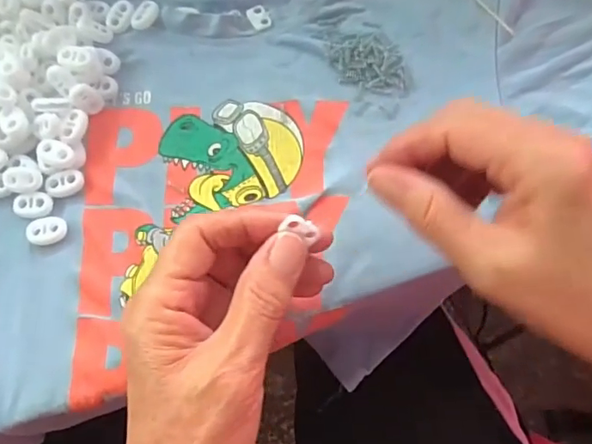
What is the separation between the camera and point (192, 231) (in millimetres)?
212

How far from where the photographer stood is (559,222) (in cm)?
19.1

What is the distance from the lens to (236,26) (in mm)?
321

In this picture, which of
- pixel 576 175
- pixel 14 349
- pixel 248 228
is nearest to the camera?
pixel 576 175

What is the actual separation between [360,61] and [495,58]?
0.269 feet

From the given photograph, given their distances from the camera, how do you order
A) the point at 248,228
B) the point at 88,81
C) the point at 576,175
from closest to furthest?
the point at 576,175, the point at 248,228, the point at 88,81

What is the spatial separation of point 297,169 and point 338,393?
0.204 m

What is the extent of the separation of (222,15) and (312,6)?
5.8cm

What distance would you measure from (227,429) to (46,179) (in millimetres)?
188

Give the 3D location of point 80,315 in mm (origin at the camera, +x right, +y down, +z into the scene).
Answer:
(-119, 51, 280)

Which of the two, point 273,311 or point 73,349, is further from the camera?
point 73,349

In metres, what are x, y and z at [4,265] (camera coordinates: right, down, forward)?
(-0.166, 0.025, 0.288)

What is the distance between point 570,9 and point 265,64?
193mm

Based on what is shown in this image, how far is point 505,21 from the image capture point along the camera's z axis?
1.041ft

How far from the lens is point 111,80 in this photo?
0.313 metres

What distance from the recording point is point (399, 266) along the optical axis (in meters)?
0.285

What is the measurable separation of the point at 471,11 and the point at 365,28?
0.066 meters

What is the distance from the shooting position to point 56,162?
0.293 m

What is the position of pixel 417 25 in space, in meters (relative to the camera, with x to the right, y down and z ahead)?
(0.077, -0.125, 0.322)

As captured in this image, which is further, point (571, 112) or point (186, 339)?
point (571, 112)

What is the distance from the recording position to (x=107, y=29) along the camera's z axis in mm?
320

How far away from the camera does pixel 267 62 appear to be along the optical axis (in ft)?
1.041
